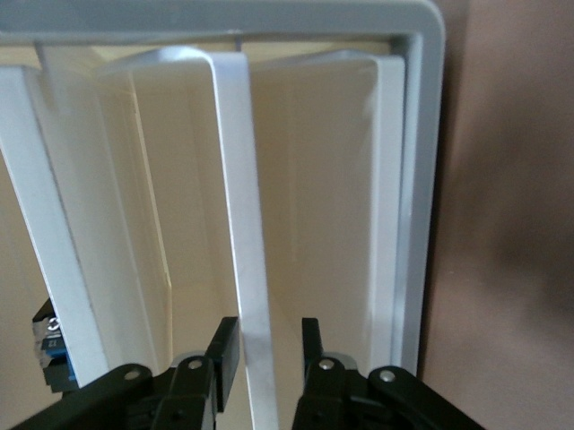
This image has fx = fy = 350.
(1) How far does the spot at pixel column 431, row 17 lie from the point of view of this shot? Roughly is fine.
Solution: 13 centimetres
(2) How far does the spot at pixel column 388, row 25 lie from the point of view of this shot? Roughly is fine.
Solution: 13 centimetres
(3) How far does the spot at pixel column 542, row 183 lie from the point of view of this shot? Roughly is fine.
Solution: 12 centimetres
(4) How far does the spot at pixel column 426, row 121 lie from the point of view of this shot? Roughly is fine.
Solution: 15 centimetres
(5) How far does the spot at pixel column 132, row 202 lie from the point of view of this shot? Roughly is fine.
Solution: 27 centimetres
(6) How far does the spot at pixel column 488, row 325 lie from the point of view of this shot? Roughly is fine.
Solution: 14 centimetres
